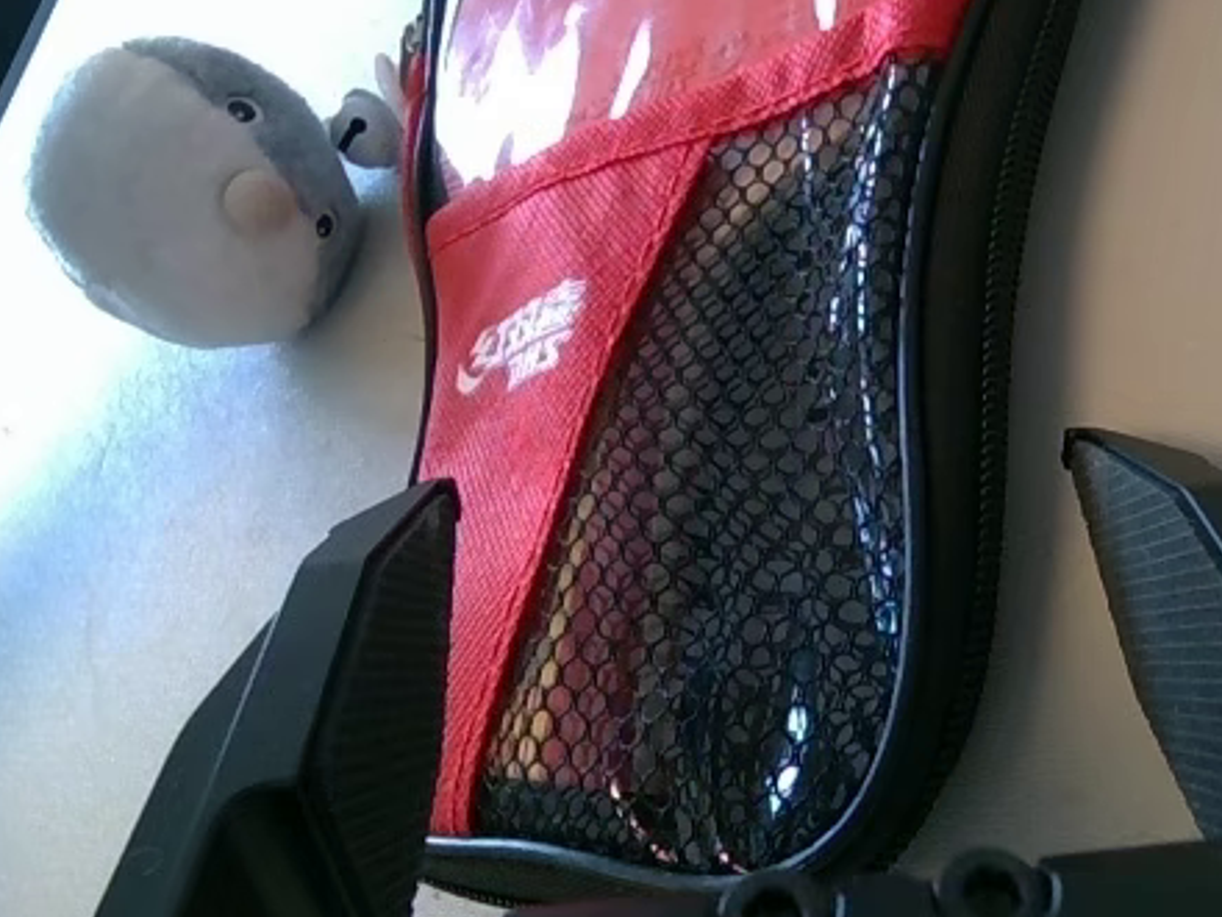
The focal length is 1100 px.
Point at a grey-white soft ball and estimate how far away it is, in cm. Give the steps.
Pixel: (198, 187)
Edges: (161, 337), (242, 57)
Apparent span = sqrt((242 - 161)**2 + (337 - 57)**2) = 291 px
Physical span ~ 7.0 cm
Depth = focal length * physical span / apparent span = 1100 * 7.0 / 291 = 26.5 cm
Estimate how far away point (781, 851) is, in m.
0.134
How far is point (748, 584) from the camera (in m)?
0.148
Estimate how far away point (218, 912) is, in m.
0.074
